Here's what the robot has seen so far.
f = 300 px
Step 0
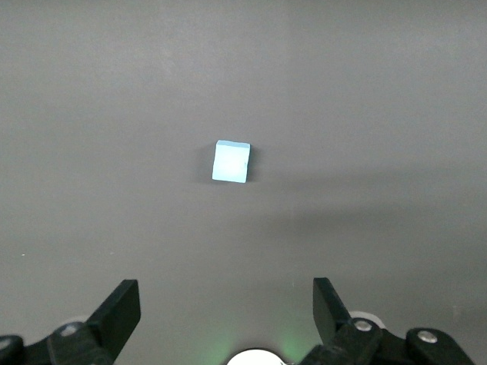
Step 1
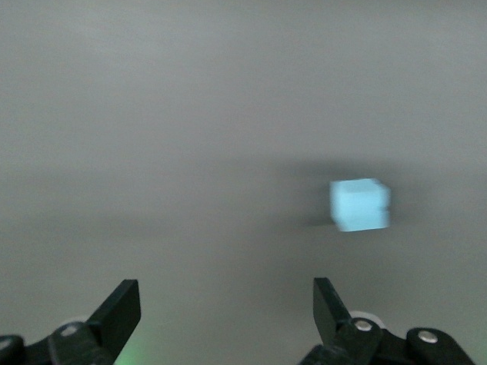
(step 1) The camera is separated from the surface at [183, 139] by 48cm.
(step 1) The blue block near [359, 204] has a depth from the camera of 44cm.
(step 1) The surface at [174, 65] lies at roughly 45cm from the camera.
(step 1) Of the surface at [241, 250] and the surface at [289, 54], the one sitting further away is the surface at [241, 250].
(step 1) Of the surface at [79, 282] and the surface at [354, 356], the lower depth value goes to the surface at [354, 356].
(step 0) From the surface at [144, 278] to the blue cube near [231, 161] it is 33cm.
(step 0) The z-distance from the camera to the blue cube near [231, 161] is 52cm.
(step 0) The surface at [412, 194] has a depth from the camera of 58cm.
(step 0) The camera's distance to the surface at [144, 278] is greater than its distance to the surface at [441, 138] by 8cm.
